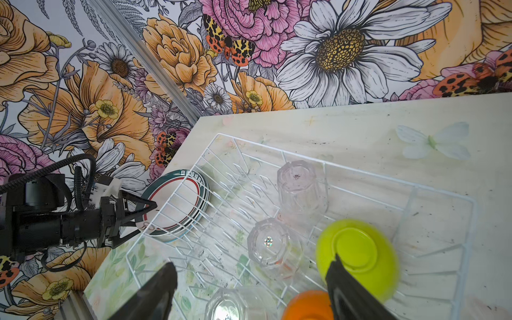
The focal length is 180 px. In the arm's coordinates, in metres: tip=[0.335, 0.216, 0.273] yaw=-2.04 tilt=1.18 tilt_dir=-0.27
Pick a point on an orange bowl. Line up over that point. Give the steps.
Orange bowl: at (310, 304)
Where the gripper would land: (314, 301)
Gap right in the picture ≈ -0.006 m
Gap up in the picture ≈ -0.003 m
Picture right, in the arm's axes = (cos(yaw), sin(yaw)) = (cos(-2.04), sin(-2.04)) = (-0.452, -0.892)
Picture up, in the arm's axes = (-sin(yaw), cos(yaw)) = (0.892, -0.452)
Move = gap right × picture right + gap up × picture up = -0.006 × (-0.452, -0.892) + (-0.003) × (0.892, -0.452) = (0.000, 0.007) m
Goal = tip + move = (0.335, 0.216) + (0.000, 0.007) = (0.335, 0.223) m
Length of the move = √(0.000² + 0.007²) = 0.007 m
Lined up already (within 0.02 m)? 0.007 < 0.02, so yes
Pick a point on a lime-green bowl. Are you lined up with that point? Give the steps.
Lime-green bowl: at (351, 238)
Where the gripper would land: (314, 301)
Gap right in the picture ≈ 0.064 m
Gap up in the picture ≈ 0.063 m
Picture right, in the arm's axes = (cos(yaw), sin(yaw)) = (cos(-2.04), sin(-2.04)) = (-0.452, -0.892)
Picture up, in the arm's axes = (-sin(yaw), cos(yaw)) = (0.892, -0.452)
Move = gap right × picture right + gap up × picture up = 0.064 × (-0.452, -0.892) + 0.063 × (0.892, -0.452) = (0.027, -0.086) m
Goal = tip + move = (0.335, 0.216) + (0.027, -0.086) = (0.362, 0.130) m
Length of the move = √(0.027² + (-0.086)²) = 0.090 m
Lined up (within 0.02 m)? 0.090 ≥ 0.02, so no
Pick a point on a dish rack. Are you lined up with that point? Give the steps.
Dish rack: at (425, 218)
Where the gripper would land: (314, 301)
Gap right in the picture ≈ 0.182 m
Gap up in the picture ≈ 0.100 m
Picture right, in the arm's axes = (cos(yaw), sin(yaw)) = (cos(-2.04), sin(-2.04)) = (-0.452, -0.892)
Picture up, in the arm's axes = (-sin(yaw), cos(yaw)) = (0.892, -0.452)
Move = gap right × picture right + gap up × picture up = 0.182 × (-0.452, -0.892) + 0.100 × (0.892, -0.452) = (0.007, -0.208) m
Goal = tip + move = (0.335, 0.216) + (0.007, -0.208) = (0.342, 0.008) m
Length of the move = √(0.007² + (-0.208)²) = 0.208 m
Lined up (within 0.02 m)? 0.208 ≥ 0.02, so no
